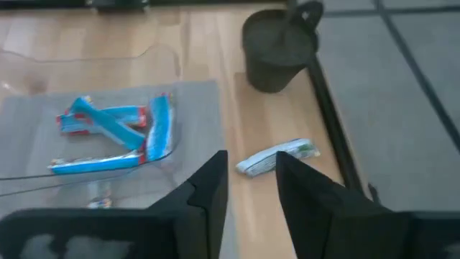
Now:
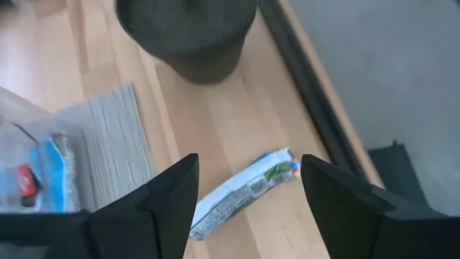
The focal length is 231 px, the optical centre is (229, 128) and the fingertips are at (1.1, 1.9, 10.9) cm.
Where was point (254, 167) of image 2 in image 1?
[290, 143]
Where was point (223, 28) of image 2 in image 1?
[294, 60]
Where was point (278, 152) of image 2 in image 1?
[305, 139]
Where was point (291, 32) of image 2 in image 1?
[323, 80]
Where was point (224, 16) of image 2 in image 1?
[296, 55]
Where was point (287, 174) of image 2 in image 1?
[310, 152]
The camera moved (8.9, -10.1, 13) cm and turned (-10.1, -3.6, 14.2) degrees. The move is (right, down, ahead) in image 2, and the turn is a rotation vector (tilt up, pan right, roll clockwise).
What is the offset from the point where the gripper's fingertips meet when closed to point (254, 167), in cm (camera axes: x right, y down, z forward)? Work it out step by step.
Match in image 1: (290, 143)
Lens distortion: small
Without the rotation = (290, 143) rotated by (10.1, 3.6, -14.2) degrees = (303, 85)
Shift in y = 85 - 167 = -82 px
Pixels from centre = 85 - 128 = -43 px
Depth = (focal length * move down - pixels from centre * move ahead) / shift = (231 * (-10.1) - (-43) * 13) / (-82) = (-2333.1 - (-559)) / (-82) = -1774.1 / (-82) = 21.6 cm
Right of the camera = (x - centre x) * depth / focal length = (254 - 229) * 21.6 / 231 = 2.3 cm
Down from the camera = (y - centre y) * depth / focal length = (167 - 128) * 21.6 / 231 = 3.6 cm
Offset = (right, down, depth) - fingertips = (2.3, 3.6, 21.6) - (1.1, 1.9, 10.9) = (1.2, 1.7, 10.7) cm
Would closing now pinch that exact spot? no
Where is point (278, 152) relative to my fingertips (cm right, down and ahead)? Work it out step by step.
Match in image 1: (305, 139)
Lens distortion: small
Without the rotation = (305, 139) rotated by (10.1, 3.6, -14.2) degrees = (318, 77)
Shift in y = 77 - 152 = -75 px
Pixels from centre = 77 - 128 = -51 px
Depth = (focal length * move down - pixels from centre * move ahead) / shift = (231 * (-10.1) - (-51) * 13) / (-75) = (-2333.1 - (-663)) / (-75) = -1670.1 / (-75) = 22.3 cm
Right of the camera = (x - centre x) * depth / focal length = (278 - 229) * 22.3 / 231 = 4.7 cm
Down from the camera = (y - centre y) * depth / focal length = (152 - 128) * 22.3 / 231 = 2.3 cm
Offset = (right, down, depth) - fingertips = (4.7, 2.3, 22.3) - (1.1, 1.9, 10.9) = (3.6, 0.4, 11.4) cm
Would closing now pinch that exact spot? no
